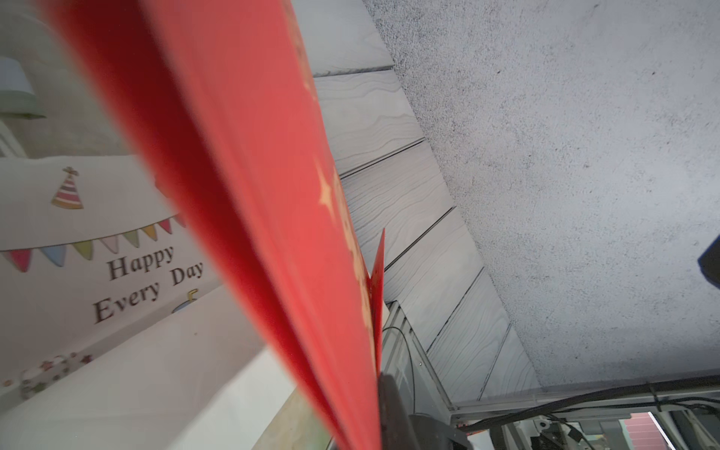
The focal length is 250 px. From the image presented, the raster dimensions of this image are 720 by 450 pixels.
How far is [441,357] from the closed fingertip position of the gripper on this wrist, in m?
0.554

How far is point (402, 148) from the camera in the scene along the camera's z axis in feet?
1.513

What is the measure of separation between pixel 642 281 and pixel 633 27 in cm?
33.9

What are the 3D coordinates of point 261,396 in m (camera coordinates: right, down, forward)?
(-0.109, 0.149, 0.253)

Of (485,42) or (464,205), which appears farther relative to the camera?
(464,205)

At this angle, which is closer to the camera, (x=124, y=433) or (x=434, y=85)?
(x=124, y=433)

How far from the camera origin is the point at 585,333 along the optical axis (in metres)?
0.456

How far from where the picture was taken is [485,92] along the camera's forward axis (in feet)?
1.304

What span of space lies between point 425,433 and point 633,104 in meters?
0.474

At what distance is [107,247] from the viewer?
19.4 cm

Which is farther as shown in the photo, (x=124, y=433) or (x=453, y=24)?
(x=453, y=24)

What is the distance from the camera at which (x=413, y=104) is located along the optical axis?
0.439 m

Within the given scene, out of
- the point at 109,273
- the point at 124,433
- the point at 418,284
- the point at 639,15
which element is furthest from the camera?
the point at 418,284

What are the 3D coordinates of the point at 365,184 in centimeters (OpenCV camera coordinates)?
(-0.6, -9.9, 49.2)

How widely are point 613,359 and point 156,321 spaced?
0.669m

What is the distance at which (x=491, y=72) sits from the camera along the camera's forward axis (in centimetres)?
38.7

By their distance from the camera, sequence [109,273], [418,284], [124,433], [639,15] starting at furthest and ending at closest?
[418,284] > [639,15] > [109,273] > [124,433]

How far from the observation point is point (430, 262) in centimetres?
51.6

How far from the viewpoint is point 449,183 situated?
0.460m

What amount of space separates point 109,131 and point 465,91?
0.447m

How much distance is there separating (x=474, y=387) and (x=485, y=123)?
1.718 ft

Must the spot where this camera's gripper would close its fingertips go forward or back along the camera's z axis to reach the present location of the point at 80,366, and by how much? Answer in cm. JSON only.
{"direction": "forward", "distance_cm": 6.7}

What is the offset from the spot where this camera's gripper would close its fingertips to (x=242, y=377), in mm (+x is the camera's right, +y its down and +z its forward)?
(-123, 75, 149)

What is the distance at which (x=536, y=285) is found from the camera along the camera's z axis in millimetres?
467

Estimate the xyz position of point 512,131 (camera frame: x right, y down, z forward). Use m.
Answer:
(0.229, -0.160, 0.401)

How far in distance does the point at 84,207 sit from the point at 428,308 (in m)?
0.527

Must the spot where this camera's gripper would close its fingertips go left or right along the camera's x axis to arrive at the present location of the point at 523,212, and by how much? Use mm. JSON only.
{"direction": "right", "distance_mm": 266}
